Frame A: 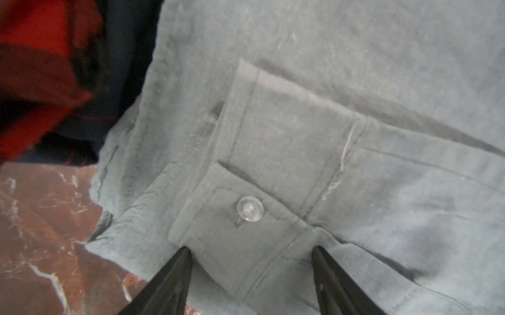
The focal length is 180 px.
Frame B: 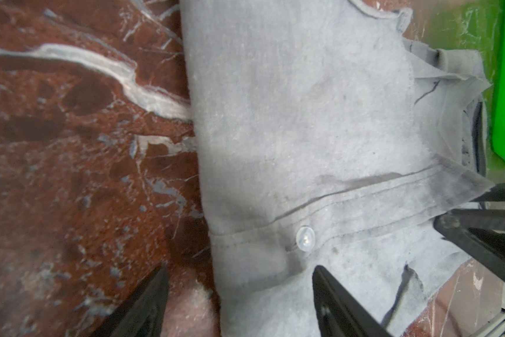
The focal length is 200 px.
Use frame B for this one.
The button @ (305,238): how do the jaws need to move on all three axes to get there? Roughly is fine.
In the tool frame, the button @ (305,238) is offset from the fingertips by 4 centimeters to the right, 1 centimeter up and 2 centimeters forward.

